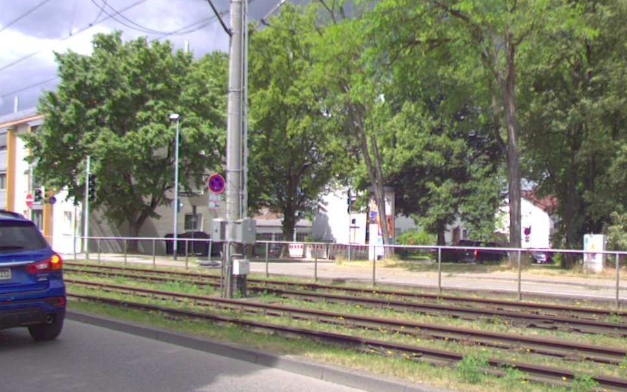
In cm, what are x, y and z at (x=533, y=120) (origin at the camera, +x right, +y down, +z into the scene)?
(1079, -360, 3100)

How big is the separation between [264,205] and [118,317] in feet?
129

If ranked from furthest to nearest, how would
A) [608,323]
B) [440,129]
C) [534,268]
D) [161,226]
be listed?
[161,226]
[440,129]
[534,268]
[608,323]

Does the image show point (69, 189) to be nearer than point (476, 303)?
No

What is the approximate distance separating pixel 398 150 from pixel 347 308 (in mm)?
22183

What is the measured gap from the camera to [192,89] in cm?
3828

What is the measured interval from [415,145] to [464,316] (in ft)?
79.0

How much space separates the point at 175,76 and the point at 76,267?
33.1 meters

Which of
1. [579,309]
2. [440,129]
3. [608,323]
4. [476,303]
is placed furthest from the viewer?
[440,129]

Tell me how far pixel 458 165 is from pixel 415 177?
2376 mm

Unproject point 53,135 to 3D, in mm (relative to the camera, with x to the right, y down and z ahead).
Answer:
(-13350, -3055, 36129)

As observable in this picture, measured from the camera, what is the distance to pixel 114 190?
38385 mm

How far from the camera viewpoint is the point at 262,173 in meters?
59.2

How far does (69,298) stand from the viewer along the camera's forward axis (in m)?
7.52

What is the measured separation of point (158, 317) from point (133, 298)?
13.0 feet

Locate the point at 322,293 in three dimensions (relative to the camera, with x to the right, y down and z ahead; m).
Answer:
(0.24, 2.23, 15.45)

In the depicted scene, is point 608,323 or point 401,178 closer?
point 608,323

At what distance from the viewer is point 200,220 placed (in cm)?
4512

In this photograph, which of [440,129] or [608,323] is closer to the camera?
[608,323]

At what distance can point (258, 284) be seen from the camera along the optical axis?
17203 millimetres

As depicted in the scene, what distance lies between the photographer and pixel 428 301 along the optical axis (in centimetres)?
1312

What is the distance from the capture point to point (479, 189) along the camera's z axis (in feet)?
111

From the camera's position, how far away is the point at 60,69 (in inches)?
1421
